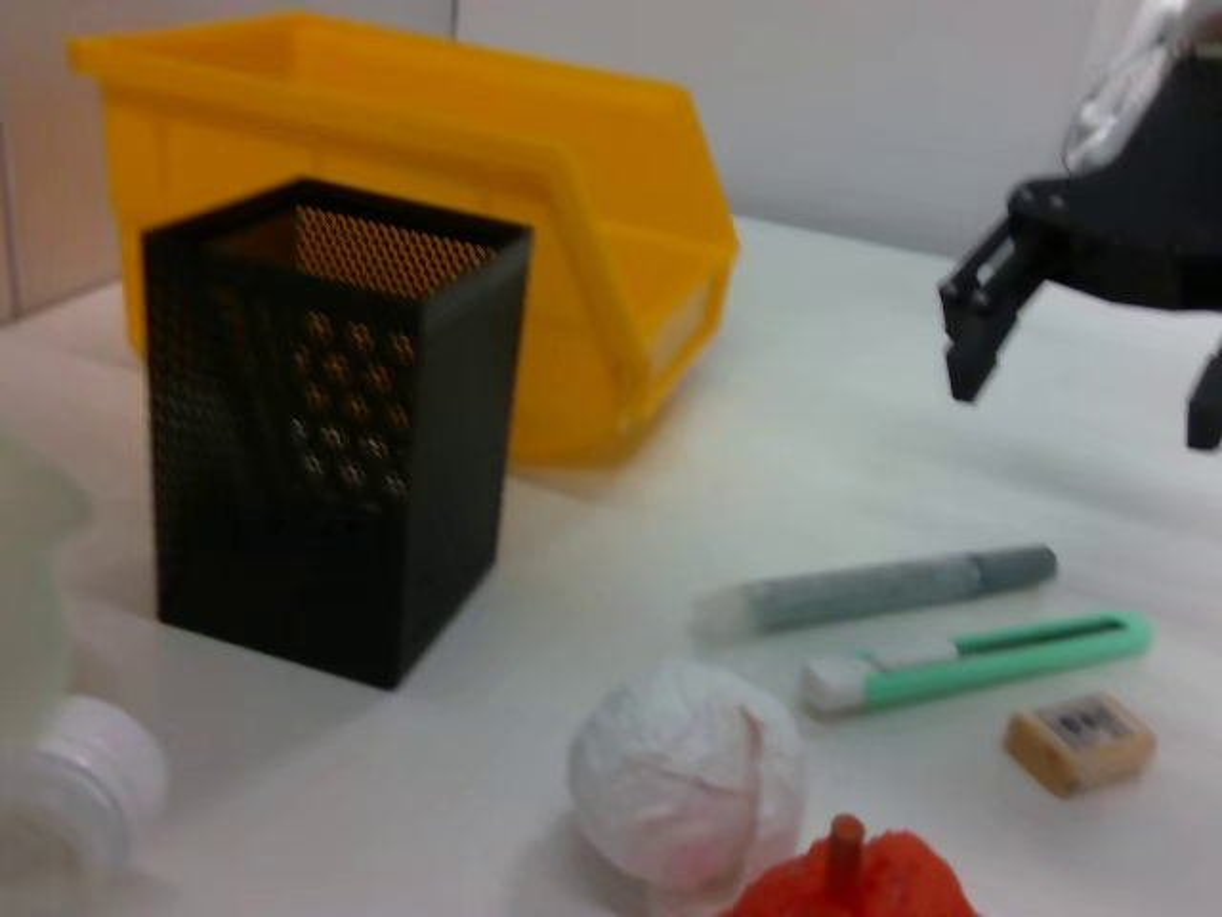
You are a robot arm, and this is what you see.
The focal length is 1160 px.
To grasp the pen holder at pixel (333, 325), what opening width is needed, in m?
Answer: 0.094 m.
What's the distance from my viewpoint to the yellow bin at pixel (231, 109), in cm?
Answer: 38.3 cm.
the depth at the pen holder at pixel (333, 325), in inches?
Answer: 10.2 in.
